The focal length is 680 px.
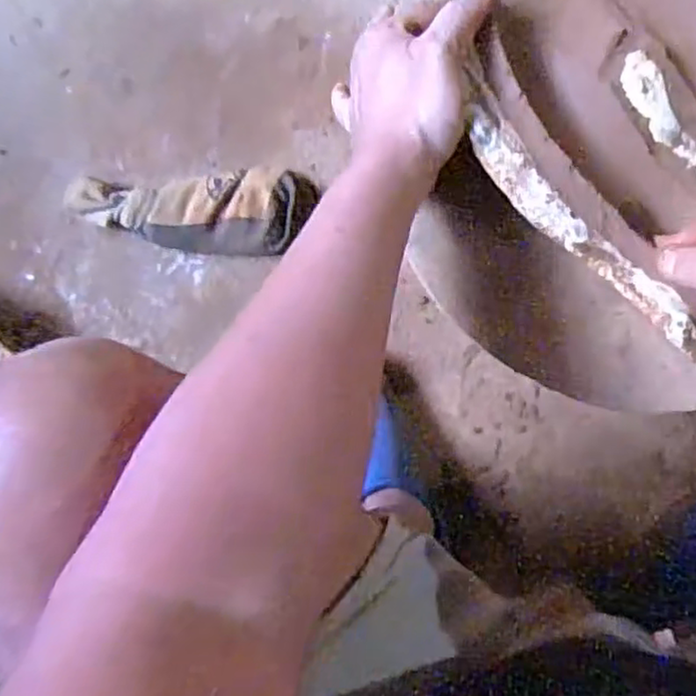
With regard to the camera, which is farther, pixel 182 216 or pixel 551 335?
pixel 182 216

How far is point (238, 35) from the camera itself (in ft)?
2.45

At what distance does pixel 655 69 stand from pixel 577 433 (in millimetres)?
437

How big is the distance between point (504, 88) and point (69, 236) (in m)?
0.55

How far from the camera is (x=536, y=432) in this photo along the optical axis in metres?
0.73

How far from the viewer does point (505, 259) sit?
444 millimetres

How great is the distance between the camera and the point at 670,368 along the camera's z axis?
17.49 inches

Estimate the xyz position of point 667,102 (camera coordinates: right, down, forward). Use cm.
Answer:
(20.2, -15.6, 38.6)

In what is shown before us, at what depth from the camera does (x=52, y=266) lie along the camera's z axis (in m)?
0.77

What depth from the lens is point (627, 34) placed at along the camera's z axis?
0.38 meters

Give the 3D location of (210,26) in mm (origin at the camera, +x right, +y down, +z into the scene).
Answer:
(-144, -360, 754)

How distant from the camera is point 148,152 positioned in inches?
29.92

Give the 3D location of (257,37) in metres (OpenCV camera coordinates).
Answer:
(-0.092, -0.344, 0.738)

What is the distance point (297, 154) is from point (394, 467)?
33.6cm

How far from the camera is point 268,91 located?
73.2cm

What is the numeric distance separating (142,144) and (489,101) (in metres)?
0.49

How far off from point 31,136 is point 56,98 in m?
0.05

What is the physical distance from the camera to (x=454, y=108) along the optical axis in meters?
0.36

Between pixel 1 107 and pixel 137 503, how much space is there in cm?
65.8

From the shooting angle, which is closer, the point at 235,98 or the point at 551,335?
the point at 551,335
